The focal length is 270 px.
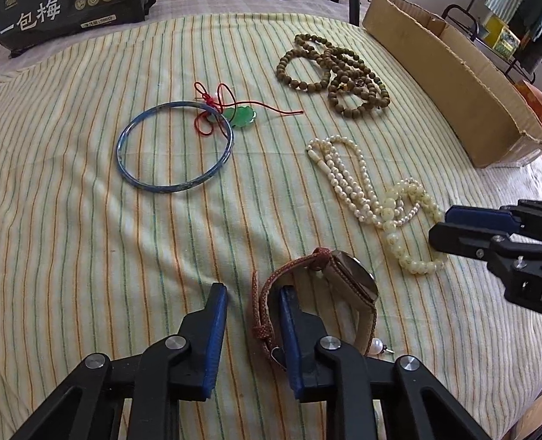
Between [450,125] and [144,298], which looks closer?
[144,298]

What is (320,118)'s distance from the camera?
17.5 cm

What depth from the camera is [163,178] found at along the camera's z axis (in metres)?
0.135

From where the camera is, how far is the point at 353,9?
0.271m

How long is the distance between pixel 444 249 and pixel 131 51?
291 mm

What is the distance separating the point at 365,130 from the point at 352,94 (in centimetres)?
4.2

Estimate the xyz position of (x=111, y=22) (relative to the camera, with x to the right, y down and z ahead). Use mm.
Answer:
(-183, -240, 206)

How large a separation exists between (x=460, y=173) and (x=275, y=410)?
0.223 m

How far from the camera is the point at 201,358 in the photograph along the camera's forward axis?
6.9cm

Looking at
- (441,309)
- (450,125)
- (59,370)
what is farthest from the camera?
(450,125)

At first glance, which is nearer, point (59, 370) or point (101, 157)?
point (59, 370)

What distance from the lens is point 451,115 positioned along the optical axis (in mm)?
202

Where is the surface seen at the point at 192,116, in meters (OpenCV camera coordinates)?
(-0.050, -0.067, 0.157)

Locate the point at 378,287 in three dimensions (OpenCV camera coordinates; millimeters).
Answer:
(59, 36, 132)

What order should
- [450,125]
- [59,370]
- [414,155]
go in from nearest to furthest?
[59,370] < [414,155] < [450,125]

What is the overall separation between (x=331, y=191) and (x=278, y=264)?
5.5cm

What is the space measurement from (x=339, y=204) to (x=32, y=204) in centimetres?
18.5

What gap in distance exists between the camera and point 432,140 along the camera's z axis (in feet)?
0.635

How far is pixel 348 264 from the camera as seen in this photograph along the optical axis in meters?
0.116

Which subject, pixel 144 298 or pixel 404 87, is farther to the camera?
pixel 404 87

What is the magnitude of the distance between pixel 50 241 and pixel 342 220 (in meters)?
0.165

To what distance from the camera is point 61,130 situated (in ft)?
0.443

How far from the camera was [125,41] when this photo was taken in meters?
0.189
